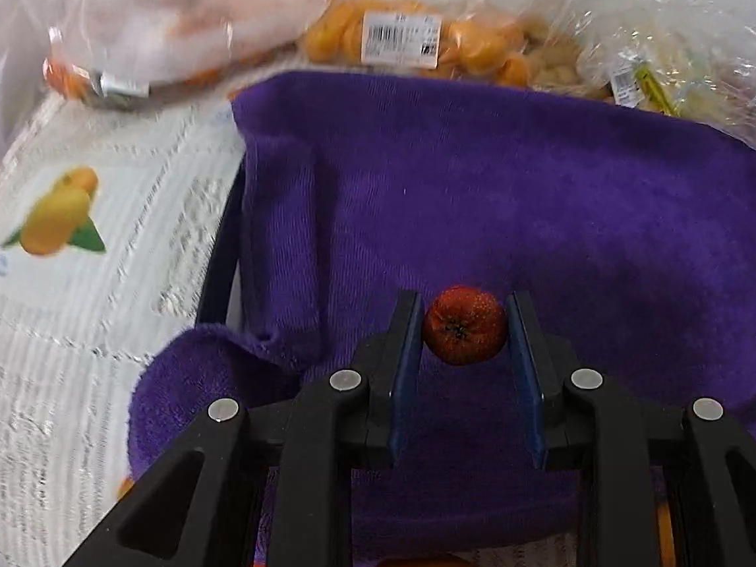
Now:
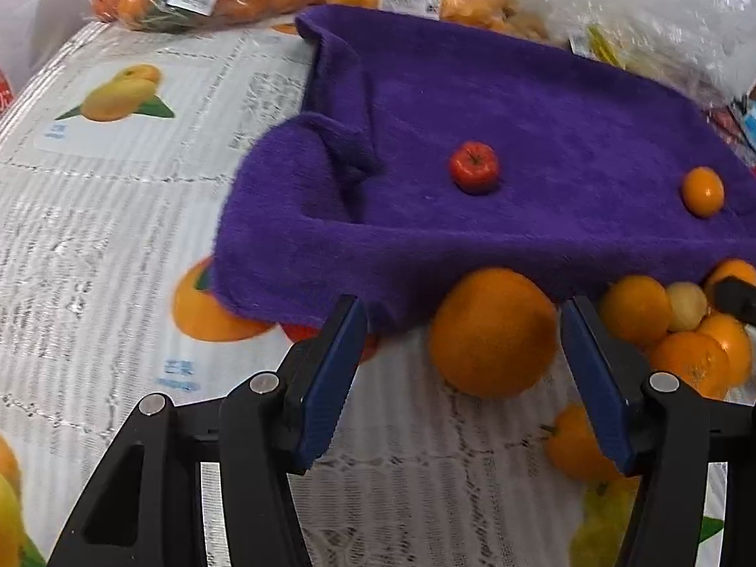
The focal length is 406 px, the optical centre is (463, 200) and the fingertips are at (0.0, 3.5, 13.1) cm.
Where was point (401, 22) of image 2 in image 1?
[375, 87]
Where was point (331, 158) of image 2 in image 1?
[245, 372]
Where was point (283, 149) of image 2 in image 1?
[173, 388]
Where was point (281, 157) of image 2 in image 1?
[169, 403]
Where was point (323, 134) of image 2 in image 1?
[230, 346]
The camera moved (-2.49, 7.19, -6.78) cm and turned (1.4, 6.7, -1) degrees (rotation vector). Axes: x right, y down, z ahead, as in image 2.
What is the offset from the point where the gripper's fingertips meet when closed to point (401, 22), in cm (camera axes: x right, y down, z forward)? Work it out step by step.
Same point in image 1: (375, 87)
Lens distortion: small
Without the rotation = (375, 87) rotated by (-1.4, -6.7, 1) degrees = (327, 92)
Disparity in x = 327 - 401 = -74 px
Pixels from centre = 327 - 463 = -136 px
Depth = (focal length · move right - pixels from centre · move ahead) / disparity = (406 · (-2.49) - (-136) · (-6.78)) / (-74) = (-1010.94 - 922.08) / (-74) = -1933.02 / (-74) = 26.1 cm
Right of the camera ≈ -4.3 cm
Down from the camera ≈ -12.4 cm
Offset = (right, down, depth) - fingertips = (-4.3, -12.4, 26.1) - (0.0, 3.5, 13.1) = (-4.3, -15.9, 13.0) cm
Is that point where the fingertips would close? no
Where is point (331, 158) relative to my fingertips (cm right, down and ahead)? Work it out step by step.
Same point in image 1: (245, 372)
Lens distortion: too large to triangulate
Estimated depth ≈ 16.0 cm
Right of the camera ≈ -5.4 cm
Down from the camera ≈ -1.7 cm
Offset = (right, down, depth) - fingertips = (-5.4, -1.7, 16.0) - (0.0, 3.5, 13.1) = (-5.4, -5.2, 2.9) cm
Is that point where the fingertips would close? no
